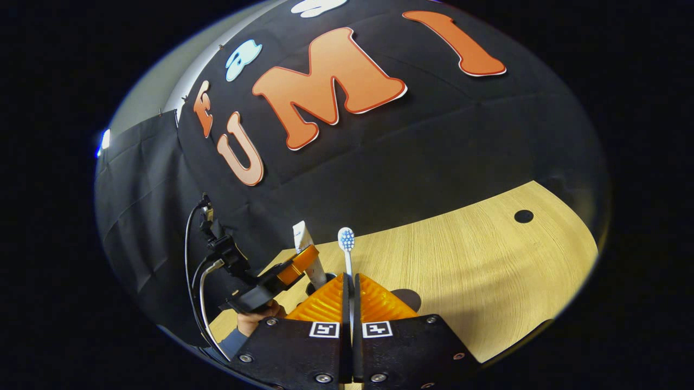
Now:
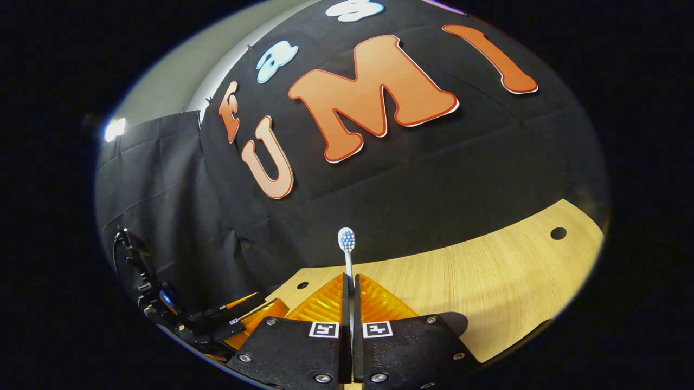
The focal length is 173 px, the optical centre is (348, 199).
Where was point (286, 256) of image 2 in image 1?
[266, 239]
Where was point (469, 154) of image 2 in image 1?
[420, 136]
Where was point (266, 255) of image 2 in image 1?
[249, 239]
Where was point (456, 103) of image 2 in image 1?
[404, 88]
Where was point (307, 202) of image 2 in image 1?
[278, 187]
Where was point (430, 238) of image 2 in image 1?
[390, 215]
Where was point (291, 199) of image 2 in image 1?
[264, 184]
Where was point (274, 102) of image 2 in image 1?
[241, 98]
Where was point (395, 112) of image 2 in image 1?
[345, 101]
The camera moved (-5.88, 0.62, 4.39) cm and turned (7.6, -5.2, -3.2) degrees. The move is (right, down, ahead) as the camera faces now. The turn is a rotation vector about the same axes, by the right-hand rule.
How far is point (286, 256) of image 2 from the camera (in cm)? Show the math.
In image 1: (266, 239)
Lens distortion: too large to triangulate
Depth by eye ≈ 71.6 cm
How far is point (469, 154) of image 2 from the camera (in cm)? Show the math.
In image 1: (420, 136)
Lens distortion: too large to triangulate
Depth by eye ≈ 28.1 cm
